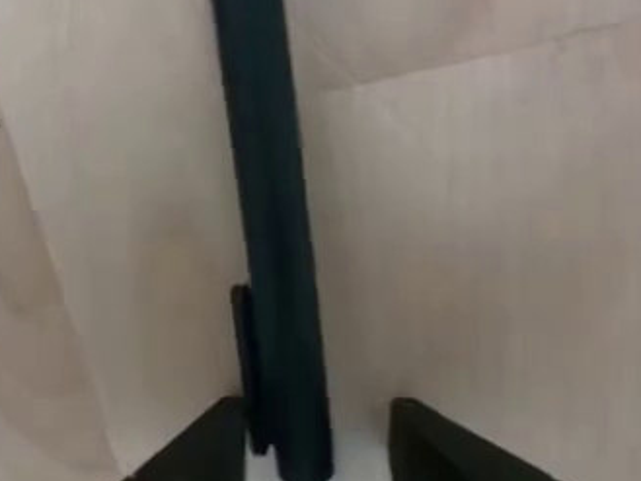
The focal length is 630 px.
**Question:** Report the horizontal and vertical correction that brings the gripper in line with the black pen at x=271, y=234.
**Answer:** 0.8 cm left, 3.4 cm up

